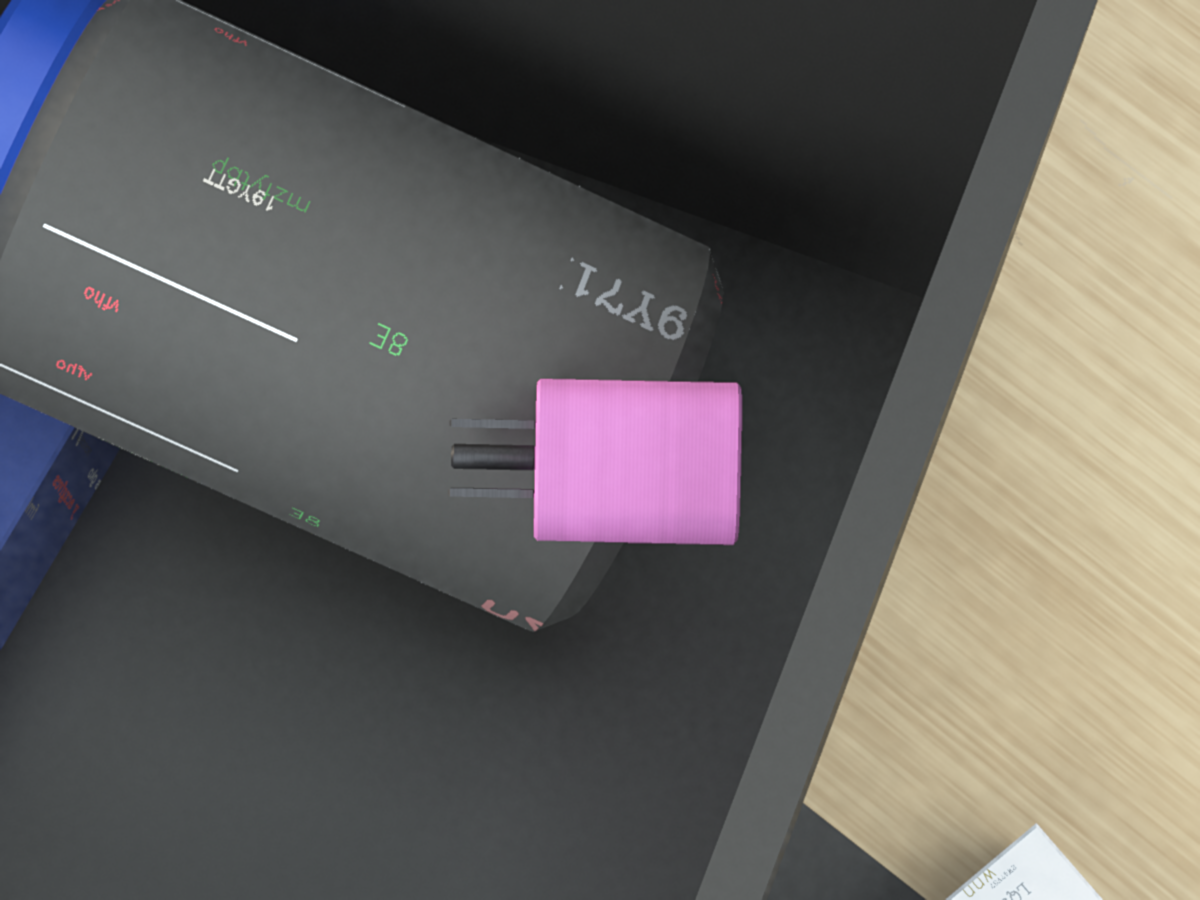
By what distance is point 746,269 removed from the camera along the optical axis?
0.662m

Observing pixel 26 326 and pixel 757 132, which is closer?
pixel 26 326

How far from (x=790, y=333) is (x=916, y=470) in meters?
0.187

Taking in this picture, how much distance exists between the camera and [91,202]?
0.540 m

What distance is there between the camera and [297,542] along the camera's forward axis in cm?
64.4

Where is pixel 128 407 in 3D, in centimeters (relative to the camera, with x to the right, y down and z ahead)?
(-9.2, -0.8, 55.9)

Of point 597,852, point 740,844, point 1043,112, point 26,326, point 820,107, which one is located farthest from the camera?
point 597,852

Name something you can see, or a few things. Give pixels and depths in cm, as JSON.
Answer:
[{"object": "charger", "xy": [623, 461], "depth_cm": 51.7}]

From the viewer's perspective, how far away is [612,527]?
1.701 feet

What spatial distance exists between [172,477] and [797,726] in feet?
0.755

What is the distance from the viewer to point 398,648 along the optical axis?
636 millimetres

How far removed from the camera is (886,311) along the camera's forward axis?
0.659m

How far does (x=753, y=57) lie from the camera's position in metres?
0.575

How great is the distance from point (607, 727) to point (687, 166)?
0.413ft

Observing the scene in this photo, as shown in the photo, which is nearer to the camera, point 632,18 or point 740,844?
point 740,844

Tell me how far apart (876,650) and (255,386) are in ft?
0.543

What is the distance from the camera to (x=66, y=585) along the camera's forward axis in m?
0.641

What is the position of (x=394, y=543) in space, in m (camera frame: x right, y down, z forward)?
(-0.041, 0.019, 0.570)
